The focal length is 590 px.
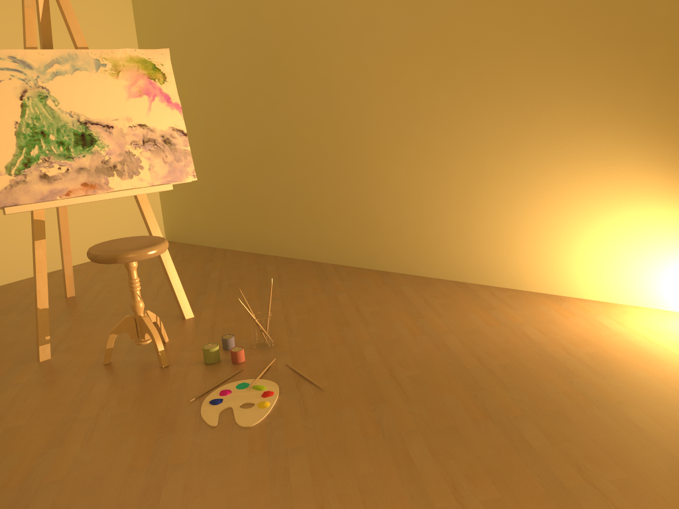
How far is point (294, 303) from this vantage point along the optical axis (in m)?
3.39

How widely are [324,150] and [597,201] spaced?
69.3 inches

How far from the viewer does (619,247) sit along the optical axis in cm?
299

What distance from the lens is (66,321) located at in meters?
3.33

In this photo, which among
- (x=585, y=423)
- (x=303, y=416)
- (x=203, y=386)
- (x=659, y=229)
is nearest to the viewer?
(x=585, y=423)

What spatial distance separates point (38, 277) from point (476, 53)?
2510mm

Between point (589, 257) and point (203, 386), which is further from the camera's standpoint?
point (589, 257)

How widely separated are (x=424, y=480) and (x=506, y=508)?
0.25m

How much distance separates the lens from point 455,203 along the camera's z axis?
3.47 meters

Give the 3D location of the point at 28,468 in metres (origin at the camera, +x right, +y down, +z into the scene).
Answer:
(-1.03, 0.71, 1.95)

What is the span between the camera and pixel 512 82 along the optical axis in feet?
10.2

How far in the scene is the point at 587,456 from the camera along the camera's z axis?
182 cm

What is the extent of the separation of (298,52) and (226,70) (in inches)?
27.4

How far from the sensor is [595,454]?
5.99 ft

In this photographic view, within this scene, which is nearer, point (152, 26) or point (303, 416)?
point (303, 416)

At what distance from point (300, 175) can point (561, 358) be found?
2.27m

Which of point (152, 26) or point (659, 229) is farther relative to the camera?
point (152, 26)

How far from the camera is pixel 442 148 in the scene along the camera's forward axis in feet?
11.3

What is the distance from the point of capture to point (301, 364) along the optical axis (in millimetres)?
2595

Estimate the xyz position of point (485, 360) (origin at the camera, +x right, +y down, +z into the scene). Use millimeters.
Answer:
(624, 454, 2511)

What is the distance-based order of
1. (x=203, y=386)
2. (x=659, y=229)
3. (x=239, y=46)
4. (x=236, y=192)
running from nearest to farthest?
(x=203, y=386) → (x=659, y=229) → (x=239, y=46) → (x=236, y=192)

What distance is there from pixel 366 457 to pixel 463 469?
31 centimetres

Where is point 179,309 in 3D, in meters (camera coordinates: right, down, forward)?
(-0.89, 0.31, 3.27)
